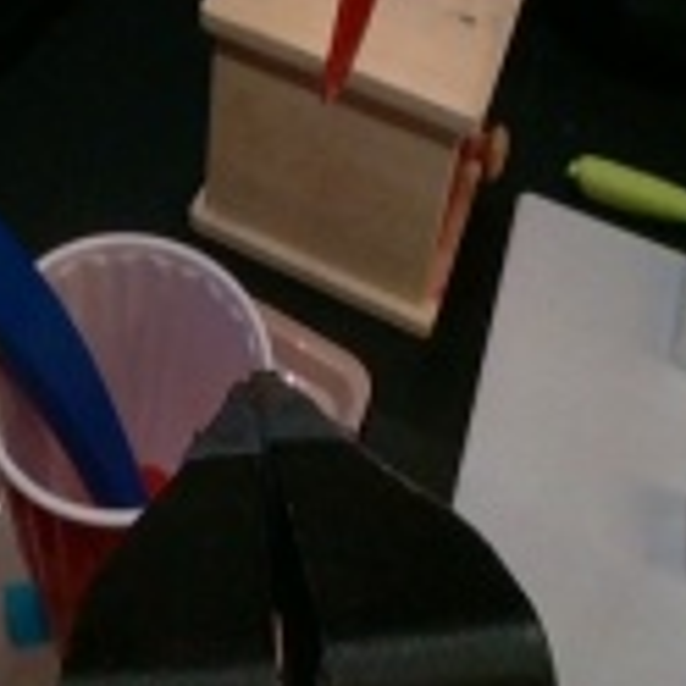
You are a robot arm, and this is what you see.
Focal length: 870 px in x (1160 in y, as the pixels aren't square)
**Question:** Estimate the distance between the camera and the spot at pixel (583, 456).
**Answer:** About 0.449 meters from the camera.

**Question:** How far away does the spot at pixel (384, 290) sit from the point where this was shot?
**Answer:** Maybe 0.480 meters.

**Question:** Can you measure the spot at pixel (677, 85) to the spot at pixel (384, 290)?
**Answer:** 0.336 meters or so.

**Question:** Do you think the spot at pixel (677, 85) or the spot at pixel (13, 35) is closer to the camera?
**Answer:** The spot at pixel (13, 35), it seems.

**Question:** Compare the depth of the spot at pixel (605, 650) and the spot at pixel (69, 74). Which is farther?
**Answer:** It's the spot at pixel (69, 74).

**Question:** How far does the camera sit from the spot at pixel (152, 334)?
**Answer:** Close to 0.322 meters.

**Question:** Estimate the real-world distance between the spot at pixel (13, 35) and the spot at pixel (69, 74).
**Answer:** I get 0.044 meters.

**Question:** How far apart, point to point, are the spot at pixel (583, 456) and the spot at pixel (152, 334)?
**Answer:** Approximately 0.233 meters.

